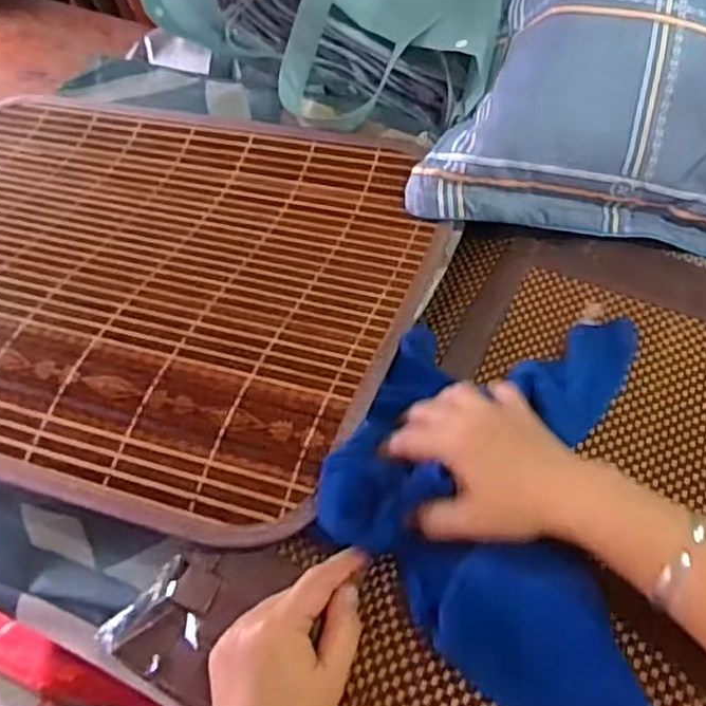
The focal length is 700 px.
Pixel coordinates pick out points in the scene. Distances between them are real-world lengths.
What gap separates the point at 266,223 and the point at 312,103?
16.5cm

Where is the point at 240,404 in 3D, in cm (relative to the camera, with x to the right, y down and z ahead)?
(-8.0, 3.4, 54.2)

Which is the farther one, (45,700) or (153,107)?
(45,700)

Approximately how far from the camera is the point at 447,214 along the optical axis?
62.5 cm

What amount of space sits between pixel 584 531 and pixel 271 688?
198 millimetres

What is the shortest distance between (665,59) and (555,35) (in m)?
0.100

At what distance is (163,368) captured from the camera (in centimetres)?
57.3

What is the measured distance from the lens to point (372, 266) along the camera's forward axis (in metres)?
0.617

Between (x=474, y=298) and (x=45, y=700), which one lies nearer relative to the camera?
(x=474, y=298)

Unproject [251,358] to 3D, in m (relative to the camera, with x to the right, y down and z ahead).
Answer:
(-0.076, 0.001, 0.566)

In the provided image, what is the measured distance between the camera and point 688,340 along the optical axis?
552 millimetres

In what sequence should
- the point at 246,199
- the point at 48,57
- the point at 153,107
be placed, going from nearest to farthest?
the point at 246,199 < the point at 153,107 < the point at 48,57

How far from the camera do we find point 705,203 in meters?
0.580

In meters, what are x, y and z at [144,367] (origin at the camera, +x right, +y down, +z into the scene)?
(-0.158, 0.007, 0.578)

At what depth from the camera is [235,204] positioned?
27.41 inches

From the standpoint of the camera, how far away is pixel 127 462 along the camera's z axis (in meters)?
0.549

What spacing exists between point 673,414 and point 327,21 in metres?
0.508

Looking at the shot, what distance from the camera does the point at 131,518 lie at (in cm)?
53.5

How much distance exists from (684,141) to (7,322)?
59.7 cm

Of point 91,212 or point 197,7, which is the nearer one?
point 91,212

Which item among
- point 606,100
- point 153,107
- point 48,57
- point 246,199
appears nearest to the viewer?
point 606,100

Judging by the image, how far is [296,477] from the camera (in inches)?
20.06
